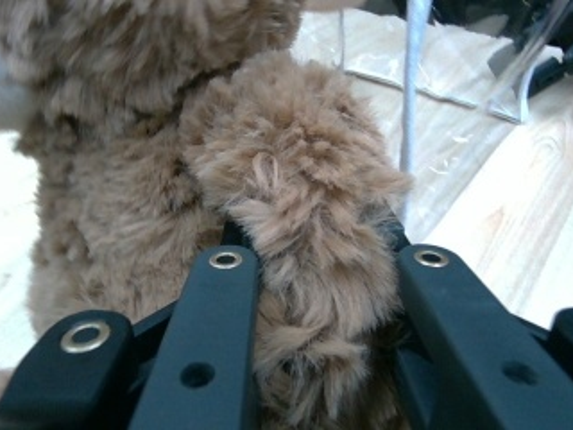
Prompt: Which sits closer to the camera, the surface at <529, 36> or the surface at <6, 267>, in this frame?
Response: The surface at <6, 267>.

Prompt: From the camera, how far is the surface at <298, 124>?
Response: 9.3 cm.

Prompt: please estimate depth for the surface at <425, 224>
Response: 27.8 cm.

Prompt: Under 20 cm from the camera, the surface at <219, 192>? Write 1 for yes and 0 for no.
Response: 1

Prompt: What distance is there between the surface at <342, 375> and the surface at <425, 224>?
Response: 22.3 cm.

Prompt: Which object has the greater depth, the surface at <342, 375> or the surface at <505, 88>?
Response: The surface at <505, 88>.

Prompt: Next, the distance between the surface at <219, 192> and the surface at <298, 124>.
Response: 2.5 cm.

